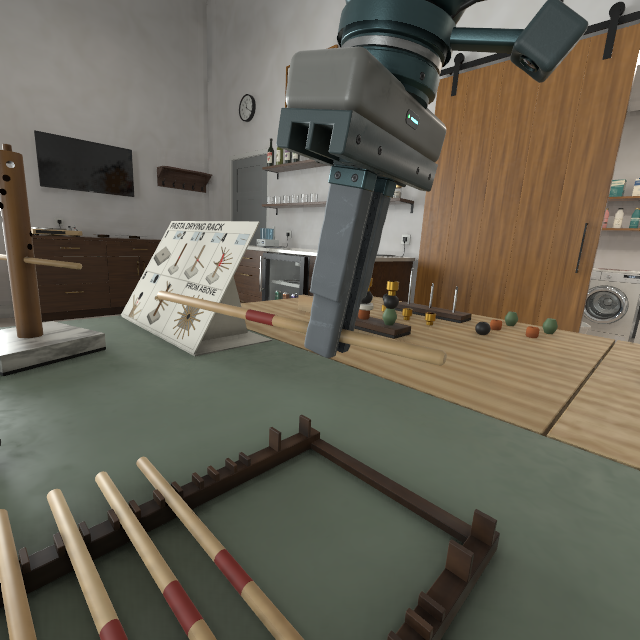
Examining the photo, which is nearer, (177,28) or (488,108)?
(488,108)

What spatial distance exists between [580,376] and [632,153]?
17.754ft

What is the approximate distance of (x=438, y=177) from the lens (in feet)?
9.19

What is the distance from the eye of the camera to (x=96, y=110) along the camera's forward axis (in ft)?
13.71

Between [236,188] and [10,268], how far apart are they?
4.60m

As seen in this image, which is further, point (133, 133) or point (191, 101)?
point (191, 101)

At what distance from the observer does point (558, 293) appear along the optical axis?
7.662ft

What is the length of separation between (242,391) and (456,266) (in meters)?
2.57

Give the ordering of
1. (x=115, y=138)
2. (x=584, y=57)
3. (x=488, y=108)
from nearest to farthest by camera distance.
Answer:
(x=584, y=57) → (x=488, y=108) → (x=115, y=138)

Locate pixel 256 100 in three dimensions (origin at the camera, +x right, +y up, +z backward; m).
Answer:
(-0.763, 2.639, -4.327)

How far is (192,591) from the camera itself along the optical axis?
242 mm

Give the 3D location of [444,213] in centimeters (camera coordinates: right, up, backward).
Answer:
(96.9, 82.9, -280.1)

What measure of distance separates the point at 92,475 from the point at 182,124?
18.301 feet

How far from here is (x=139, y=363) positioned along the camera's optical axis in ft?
2.13

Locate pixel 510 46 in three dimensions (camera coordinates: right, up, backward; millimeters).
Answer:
(100, 144, -189)

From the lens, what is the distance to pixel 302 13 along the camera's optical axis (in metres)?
3.66

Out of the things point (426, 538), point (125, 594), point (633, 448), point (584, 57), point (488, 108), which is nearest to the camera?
point (125, 594)

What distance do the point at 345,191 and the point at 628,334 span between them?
5.30 metres

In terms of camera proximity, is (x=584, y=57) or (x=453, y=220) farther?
(x=453, y=220)

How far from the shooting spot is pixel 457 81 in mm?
2611

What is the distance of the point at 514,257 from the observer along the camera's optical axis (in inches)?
98.10

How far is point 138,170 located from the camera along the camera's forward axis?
4.61 m

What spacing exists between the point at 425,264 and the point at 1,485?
9.650 ft
